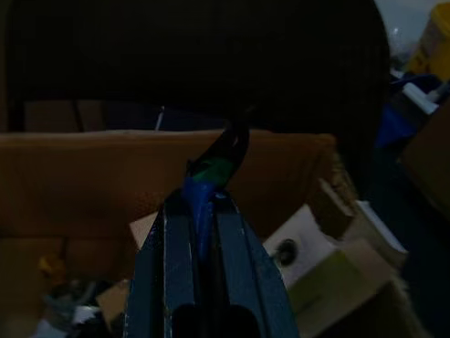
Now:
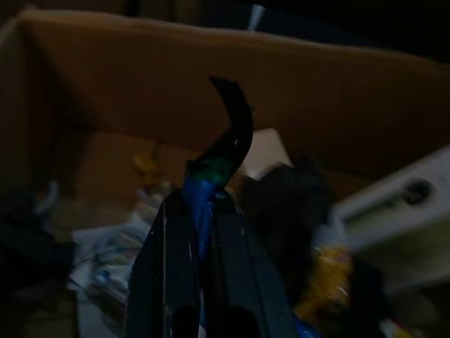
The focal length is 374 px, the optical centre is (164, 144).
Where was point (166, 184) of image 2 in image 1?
[75, 282]
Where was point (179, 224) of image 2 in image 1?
on the gripper
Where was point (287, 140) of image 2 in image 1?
hidden
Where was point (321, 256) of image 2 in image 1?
hidden
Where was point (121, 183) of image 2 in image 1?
[29, 290]
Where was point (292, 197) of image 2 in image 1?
hidden
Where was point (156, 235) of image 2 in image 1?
on the gripper
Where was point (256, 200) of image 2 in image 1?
hidden
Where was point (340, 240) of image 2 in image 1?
hidden
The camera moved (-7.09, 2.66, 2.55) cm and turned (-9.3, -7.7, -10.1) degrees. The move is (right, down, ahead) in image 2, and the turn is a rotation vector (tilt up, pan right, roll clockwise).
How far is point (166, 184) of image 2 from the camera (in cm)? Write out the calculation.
In image 1: (75, 282)
Lens distortion: small
Corrected for the turn = (75, 282) rotated by (9.3, 7.7, 10.1) degrees = (113, 202)
Parallax in x = 113 − 166 = -53 px
Pixels from centre = 113 − 164 = -51 px
Depth = (focal length × move right − pixels from centre × move ahead) ÷ parallax = (374 × (-7.09) − (-51) × 2.55) ÷ (-53) = (-2651.66 − (-130.05)) ÷ (-53) = -2521.61 ÷ (-53) = 47.6 cm
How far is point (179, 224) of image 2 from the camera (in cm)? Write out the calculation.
In image 1: it moves with the camera, so can't triangulate
Depth ≈ 8.5 cm
